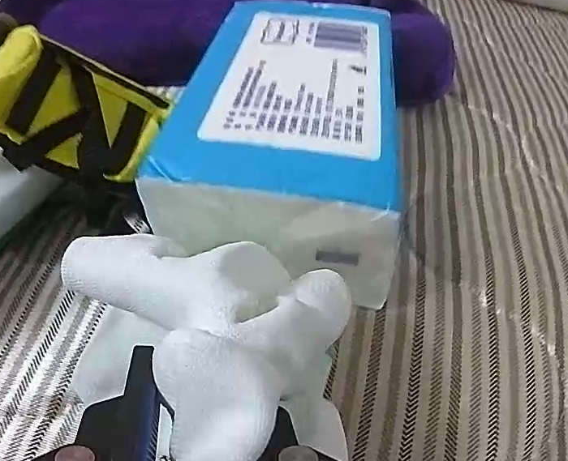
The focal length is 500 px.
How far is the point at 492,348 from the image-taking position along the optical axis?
0.604 feet

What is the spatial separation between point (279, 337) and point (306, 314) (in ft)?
0.041

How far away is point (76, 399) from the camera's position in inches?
6.57

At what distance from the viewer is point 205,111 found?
0.606ft

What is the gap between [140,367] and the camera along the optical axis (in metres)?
0.098

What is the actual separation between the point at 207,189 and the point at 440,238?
0.117 metres

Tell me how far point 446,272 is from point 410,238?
24 mm

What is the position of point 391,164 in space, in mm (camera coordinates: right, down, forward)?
(37, -22, 165)

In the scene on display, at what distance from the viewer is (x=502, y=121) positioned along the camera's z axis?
0.291 meters

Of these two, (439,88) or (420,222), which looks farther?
(439,88)

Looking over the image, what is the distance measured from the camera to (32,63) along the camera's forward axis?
186mm

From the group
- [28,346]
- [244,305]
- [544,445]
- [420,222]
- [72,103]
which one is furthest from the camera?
[420,222]

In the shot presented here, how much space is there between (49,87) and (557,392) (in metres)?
0.247

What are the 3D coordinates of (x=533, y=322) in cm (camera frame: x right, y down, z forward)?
(10.8, 3.8, 19.2)

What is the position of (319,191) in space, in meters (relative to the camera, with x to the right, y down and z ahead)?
(0.011, -0.012, 0.156)

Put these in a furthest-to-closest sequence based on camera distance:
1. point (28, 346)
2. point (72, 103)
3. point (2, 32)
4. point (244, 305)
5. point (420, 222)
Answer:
point (2, 32), point (420, 222), point (72, 103), point (28, 346), point (244, 305)

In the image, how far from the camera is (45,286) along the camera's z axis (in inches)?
7.90

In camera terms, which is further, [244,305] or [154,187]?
[154,187]

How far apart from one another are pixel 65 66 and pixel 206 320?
0.157 m

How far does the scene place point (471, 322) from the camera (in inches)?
7.60

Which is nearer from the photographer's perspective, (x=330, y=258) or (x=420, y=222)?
(x=330, y=258)

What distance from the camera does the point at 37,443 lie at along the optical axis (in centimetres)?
15.3

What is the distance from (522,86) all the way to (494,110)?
4.9 centimetres
